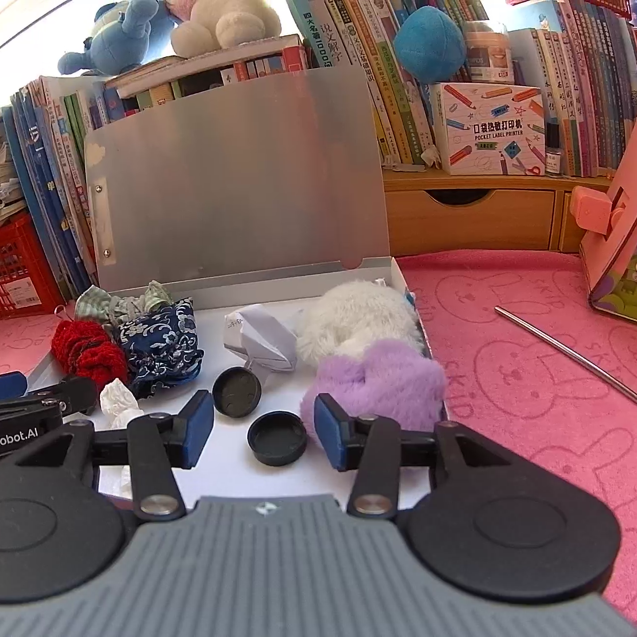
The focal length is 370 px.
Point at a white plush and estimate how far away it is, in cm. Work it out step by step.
Location: (354, 315)
Edge pixels: (298, 328), (415, 312)
Size in pixels = √((415 − 298)² + (328 − 312)²) = 118 px
Physical size ≈ 7.9 cm
Distance from the camera = focal length × physical size ÷ size in pixels = 370 × 7.9 ÷ 118 = 24.8 cm
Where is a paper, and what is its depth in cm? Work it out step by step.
Location: (253, 334)
Edge pixels: (244, 359), (279, 321)
Size in pixels = √((279 − 244)² + (359 − 321)²) = 52 px
Physical size ≈ 3.4 cm
Distance from the camera = focal length × physical size ÷ size in pixels = 370 × 3.4 ÷ 52 = 24.2 cm
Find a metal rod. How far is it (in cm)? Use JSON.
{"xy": [545, 337], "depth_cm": 22.2}
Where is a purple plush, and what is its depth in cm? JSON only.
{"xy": [395, 383], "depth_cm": 16.7}
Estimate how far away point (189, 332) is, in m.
0.286
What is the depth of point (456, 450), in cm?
7.2
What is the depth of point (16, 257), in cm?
40.7
